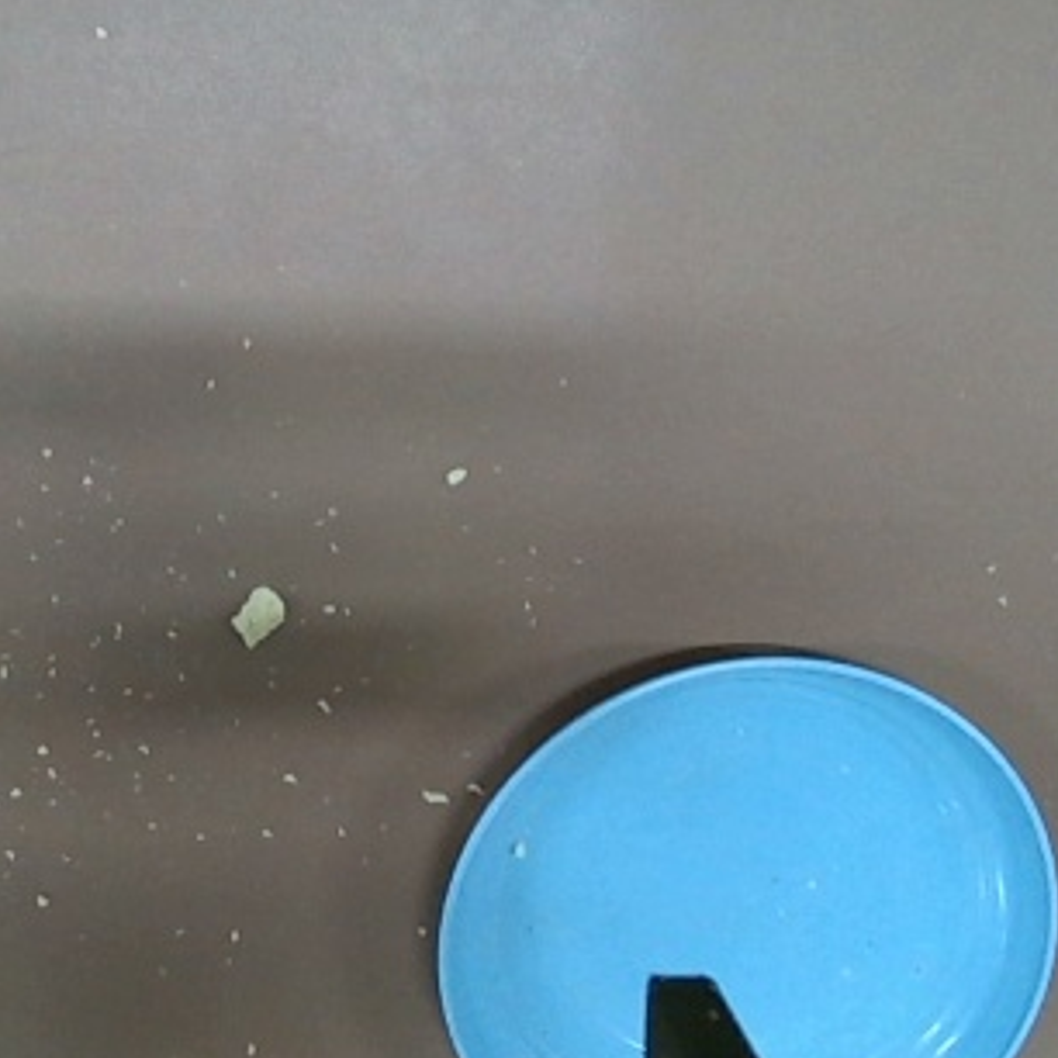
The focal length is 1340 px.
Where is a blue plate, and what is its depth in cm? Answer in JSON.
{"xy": [786, 828], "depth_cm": 43.4}
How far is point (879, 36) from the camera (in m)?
0.38
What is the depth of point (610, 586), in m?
0.42
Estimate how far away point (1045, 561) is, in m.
0.42
